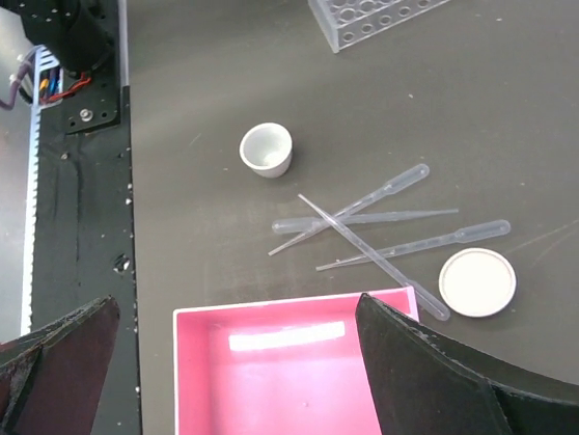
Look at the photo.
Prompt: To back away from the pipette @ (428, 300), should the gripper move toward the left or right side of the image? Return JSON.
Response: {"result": "left"}

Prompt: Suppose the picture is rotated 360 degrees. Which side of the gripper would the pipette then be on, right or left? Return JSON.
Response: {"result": "right"}

